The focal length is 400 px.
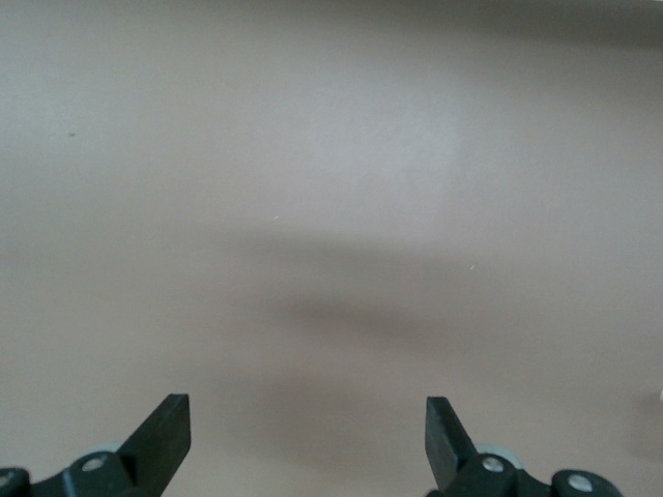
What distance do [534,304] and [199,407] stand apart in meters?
0.512

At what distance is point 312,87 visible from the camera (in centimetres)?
52.6

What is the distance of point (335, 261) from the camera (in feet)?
1.835

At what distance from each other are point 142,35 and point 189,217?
25.1 centimetres

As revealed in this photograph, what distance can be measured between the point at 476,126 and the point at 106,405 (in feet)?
2.251

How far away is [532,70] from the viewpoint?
1.636 ft

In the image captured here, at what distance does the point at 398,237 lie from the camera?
0.547 meters

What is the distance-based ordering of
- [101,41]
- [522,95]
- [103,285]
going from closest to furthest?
[522,95] < [101,41] < [103,285]

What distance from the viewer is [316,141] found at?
0.537 m

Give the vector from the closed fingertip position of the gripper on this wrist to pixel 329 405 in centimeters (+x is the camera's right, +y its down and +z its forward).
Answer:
(0.3, 16.3, 42.9)

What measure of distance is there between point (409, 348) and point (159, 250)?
0.388 m

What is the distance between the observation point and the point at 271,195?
55.4 centimetres

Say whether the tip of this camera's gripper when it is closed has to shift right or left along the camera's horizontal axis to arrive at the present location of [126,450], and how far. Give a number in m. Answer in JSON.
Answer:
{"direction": "left", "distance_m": 0.050}

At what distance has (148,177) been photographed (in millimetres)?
566

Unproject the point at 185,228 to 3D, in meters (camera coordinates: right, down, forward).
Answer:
(-0.212, -0.035, 0.572)

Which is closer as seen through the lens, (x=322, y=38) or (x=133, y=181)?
(x=322, y=38)

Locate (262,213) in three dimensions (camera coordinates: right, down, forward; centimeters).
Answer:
(-10.0, -5.5, 55.9)

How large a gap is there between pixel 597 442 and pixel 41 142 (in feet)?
2.961

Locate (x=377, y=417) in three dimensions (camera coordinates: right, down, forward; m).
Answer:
(0.063, 0.243, 0.589)

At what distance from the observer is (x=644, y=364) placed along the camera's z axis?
54.2 centimetres

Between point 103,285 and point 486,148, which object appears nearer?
point 486,148

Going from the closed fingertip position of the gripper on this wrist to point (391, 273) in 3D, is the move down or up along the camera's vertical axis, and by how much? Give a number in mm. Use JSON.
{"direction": "up", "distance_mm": 34}

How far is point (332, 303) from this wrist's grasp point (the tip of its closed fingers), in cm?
40.5

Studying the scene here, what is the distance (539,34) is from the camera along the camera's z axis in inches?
19.35

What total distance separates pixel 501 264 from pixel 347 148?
0.259 metres

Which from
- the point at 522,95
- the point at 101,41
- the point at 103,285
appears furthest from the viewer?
the point at 103,285
